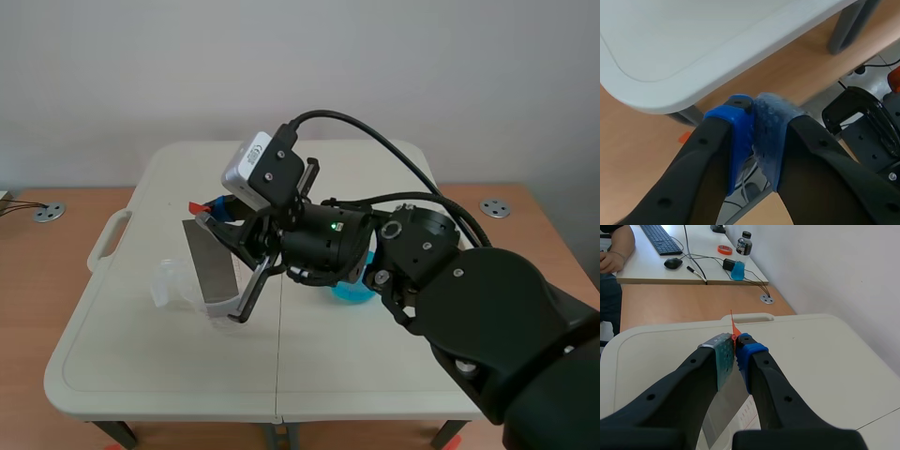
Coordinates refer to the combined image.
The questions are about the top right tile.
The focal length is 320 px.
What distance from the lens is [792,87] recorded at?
487 mm

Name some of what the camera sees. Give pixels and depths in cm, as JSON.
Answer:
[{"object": "table leg", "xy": [856, 19], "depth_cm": 38.8}]

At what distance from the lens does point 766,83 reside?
0.49m

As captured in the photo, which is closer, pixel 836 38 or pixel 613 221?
pixel 836 38

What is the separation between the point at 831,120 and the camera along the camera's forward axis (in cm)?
57.3

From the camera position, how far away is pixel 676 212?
66 mm

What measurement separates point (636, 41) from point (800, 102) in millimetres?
278

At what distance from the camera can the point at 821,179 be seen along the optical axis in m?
0.09

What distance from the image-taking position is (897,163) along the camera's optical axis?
42.5 cm

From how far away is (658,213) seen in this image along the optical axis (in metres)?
0.07

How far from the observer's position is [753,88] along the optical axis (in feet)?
1.60

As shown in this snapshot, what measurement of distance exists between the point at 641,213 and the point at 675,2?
24.8cm

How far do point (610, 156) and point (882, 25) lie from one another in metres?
0.46

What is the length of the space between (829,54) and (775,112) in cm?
40.2

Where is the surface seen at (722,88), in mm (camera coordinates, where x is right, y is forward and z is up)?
(-42, 490, 37)

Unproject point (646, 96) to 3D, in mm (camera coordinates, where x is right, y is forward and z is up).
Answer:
(-88, 268, 14)

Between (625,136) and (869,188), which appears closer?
(869,188)

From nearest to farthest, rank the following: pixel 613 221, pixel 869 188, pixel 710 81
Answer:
pixel 869 188
pixel 710 81
pixel 613 221
